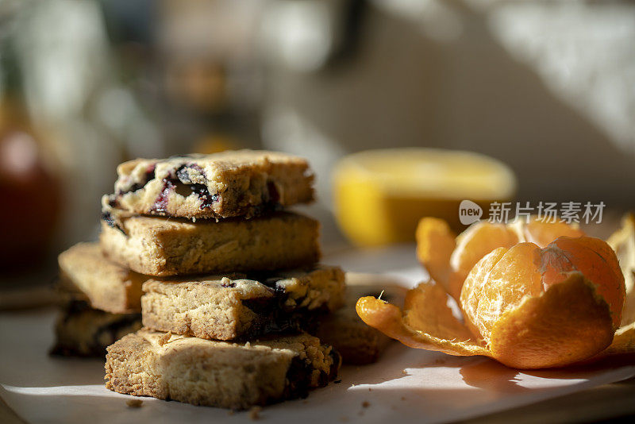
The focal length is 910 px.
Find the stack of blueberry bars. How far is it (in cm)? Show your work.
Location: (210, 286)
Opposite edges: (60, 257), (396, 295)
Span in pixels = sqrt((396 - 60)^2 + (295 - 257)^2) = 338 px
Actual span ≈ 11.0 cm
Depth = focal length * actual span / span in pixels = 910 * 11.0 / 338 = 29.6 cm
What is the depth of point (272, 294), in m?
0.285
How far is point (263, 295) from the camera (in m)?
0.282
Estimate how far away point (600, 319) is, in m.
0.258
